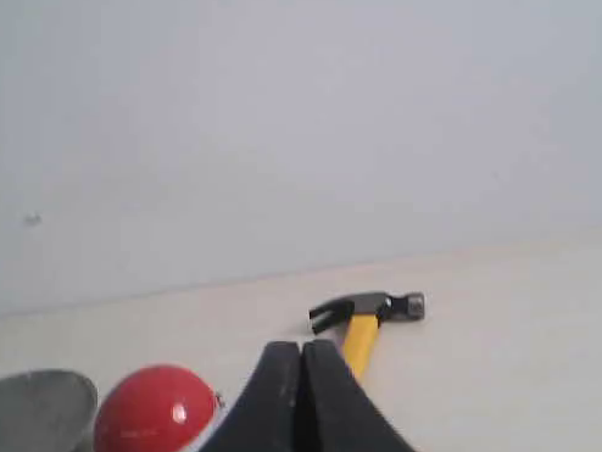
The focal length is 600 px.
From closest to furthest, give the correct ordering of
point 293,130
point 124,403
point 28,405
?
point 124,403 < point 28,405 < point 293,130

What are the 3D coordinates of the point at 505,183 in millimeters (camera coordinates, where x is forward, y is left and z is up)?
(663, -224, 47)

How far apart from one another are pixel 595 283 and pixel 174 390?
0.402 metres

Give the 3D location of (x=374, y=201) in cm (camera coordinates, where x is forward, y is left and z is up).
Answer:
(68.7, -8.4, 2.8)

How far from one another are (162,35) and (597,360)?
0.510 meters

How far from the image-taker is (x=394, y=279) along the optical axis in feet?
2.201

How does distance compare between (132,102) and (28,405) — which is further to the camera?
(132,102)

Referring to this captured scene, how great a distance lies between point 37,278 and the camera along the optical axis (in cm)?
78.0

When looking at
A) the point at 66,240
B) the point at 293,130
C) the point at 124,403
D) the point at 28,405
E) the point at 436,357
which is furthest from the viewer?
the point at 66,240

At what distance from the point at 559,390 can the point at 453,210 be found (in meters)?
0.267

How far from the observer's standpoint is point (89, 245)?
752mm

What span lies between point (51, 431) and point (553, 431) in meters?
0.412

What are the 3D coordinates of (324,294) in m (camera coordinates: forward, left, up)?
(0.672, -0.027, -0.076)

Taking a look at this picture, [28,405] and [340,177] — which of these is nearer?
[28,405]

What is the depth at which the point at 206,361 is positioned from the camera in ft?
1.957

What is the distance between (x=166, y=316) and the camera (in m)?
0.704

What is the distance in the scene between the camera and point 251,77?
642mm

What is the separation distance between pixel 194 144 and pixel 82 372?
0.893ft

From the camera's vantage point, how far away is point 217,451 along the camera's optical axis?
7.8 centimetres

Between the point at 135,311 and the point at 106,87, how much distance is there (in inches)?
10.57

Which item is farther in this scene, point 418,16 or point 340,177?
point 340,177

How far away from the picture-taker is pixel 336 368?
103 millimetres

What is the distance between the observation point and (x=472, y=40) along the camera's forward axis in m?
0.604
